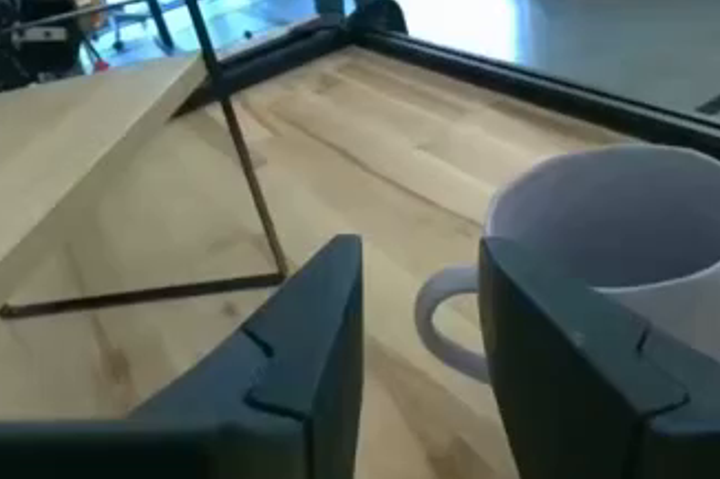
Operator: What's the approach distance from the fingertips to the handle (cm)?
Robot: 11.9 cm.
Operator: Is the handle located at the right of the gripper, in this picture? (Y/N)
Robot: Y.
